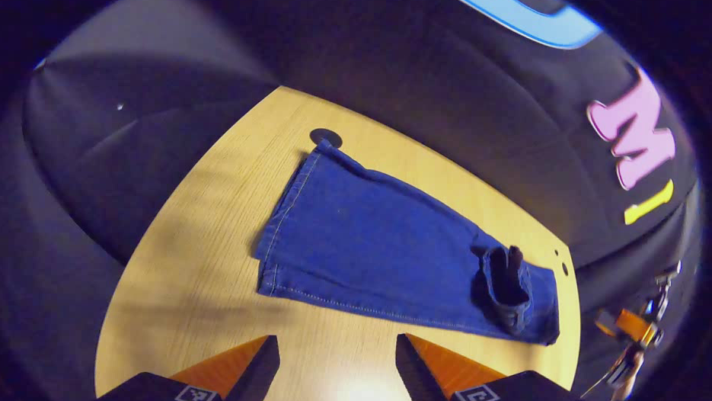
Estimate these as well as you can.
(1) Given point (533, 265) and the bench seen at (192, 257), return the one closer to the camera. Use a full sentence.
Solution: Between the bench seen at (192, 257) and point (533, 265), the nearer to the camera turns out to be the bench seen at (192, 257).
